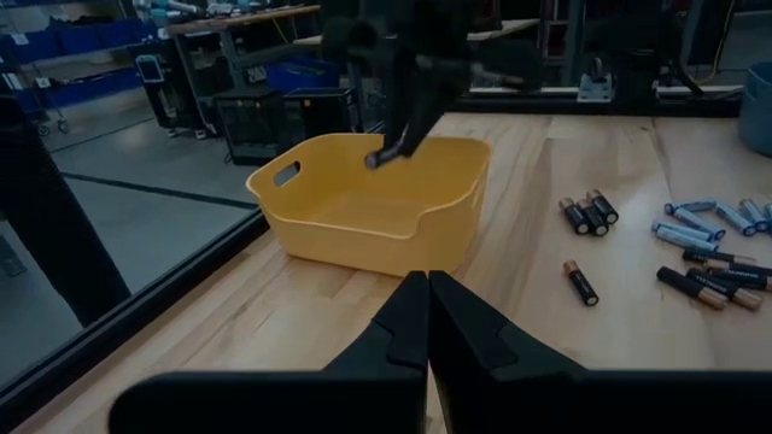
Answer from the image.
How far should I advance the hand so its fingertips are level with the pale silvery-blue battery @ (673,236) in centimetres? 20.4 cm
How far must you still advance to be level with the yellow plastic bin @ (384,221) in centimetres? 28.5 cm
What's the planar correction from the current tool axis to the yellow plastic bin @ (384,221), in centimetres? 1.6 cm to the left; 8.4 cm down
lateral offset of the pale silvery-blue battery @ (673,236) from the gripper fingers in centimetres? 22.7 cm to the right
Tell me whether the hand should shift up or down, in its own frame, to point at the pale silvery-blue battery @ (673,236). down
